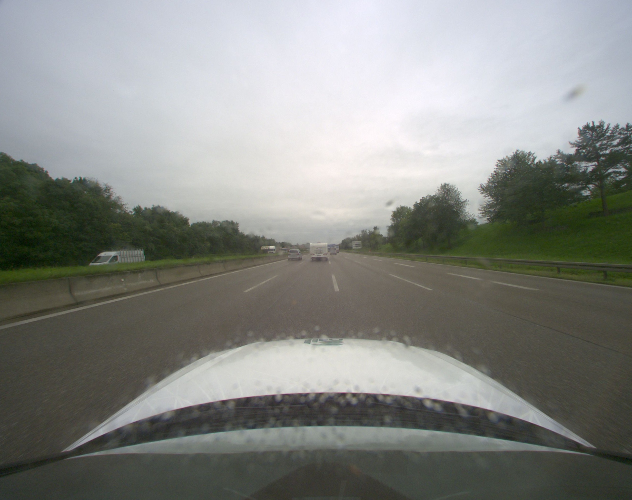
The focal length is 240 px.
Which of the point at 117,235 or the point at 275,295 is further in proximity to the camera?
the point at 117,235

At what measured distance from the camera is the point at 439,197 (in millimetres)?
45671

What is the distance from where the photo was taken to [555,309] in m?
5.70

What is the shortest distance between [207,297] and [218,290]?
6.21 feet

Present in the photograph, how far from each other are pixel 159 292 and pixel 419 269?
51.3 ft

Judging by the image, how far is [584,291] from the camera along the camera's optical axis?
7.98 metres

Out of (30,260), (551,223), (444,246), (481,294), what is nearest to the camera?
(481,294)

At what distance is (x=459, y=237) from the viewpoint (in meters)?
50.4

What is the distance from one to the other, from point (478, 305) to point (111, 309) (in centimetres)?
975

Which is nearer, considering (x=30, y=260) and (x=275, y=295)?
(x=275, y=295)

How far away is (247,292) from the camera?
338 inches

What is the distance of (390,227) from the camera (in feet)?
232

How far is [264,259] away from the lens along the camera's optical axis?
28693 millimetres

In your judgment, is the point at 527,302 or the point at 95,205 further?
the point at 95,205

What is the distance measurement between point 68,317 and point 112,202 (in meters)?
59.7

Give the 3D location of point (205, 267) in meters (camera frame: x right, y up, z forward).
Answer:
(-7.19, -1.15, 14.80)

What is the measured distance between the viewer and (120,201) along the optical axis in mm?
56266

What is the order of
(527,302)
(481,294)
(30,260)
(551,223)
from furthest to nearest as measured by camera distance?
1. (30,260)
2. (551,223)
3. (481,294)
4. (527,302)

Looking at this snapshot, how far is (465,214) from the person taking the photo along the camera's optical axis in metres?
46.2

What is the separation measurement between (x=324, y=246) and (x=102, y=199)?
46.4 m

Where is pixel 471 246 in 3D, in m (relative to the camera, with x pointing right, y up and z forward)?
(24.54, 0.32, 38.31)

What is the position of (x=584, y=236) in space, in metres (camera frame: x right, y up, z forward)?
(24.72, 1.07, 22.11)

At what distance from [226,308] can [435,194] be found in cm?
5757
